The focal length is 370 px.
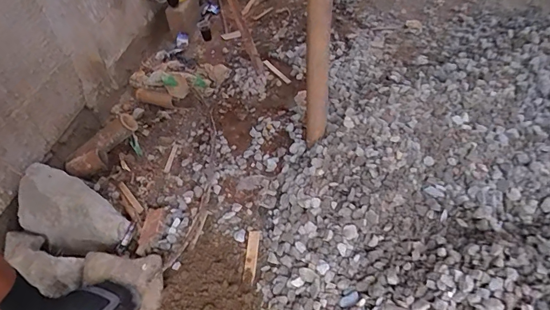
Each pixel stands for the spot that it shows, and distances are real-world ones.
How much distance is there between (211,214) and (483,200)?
2.728 feet

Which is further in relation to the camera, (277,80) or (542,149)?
(277,80)

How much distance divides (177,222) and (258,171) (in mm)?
343

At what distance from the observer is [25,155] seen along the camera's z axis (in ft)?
4.375

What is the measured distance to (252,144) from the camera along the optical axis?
1.496 metres

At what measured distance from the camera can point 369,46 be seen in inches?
72.69

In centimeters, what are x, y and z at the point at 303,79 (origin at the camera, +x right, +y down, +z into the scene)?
(13.8, -37.1, 180.8)

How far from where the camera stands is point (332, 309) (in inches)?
35.48

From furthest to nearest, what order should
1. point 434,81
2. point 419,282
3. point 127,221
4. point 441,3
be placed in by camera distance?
point 441,3
point 434,81
point 127,221
point 419,282

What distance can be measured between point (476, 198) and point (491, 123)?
13.20 inches

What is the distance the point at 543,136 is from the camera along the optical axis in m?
1.192

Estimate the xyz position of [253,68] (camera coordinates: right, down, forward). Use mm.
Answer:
(-115, -457, 1963)

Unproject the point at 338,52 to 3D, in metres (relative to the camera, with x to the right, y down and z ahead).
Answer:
(0.320, -0.521, 1.871)

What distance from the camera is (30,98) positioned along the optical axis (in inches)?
52.61

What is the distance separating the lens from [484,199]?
1.027 meters

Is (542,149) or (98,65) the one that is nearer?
(542,149)

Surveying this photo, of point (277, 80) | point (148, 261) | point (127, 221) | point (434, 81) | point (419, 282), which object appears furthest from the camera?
point (277, 80)

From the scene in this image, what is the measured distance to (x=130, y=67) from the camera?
2149 millimetres

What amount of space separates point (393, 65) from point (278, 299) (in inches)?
46.16

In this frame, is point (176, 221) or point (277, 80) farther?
point (277, 80)

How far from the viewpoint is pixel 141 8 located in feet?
7.750

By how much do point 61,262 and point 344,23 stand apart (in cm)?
199.5

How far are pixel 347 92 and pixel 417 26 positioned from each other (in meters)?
0.785
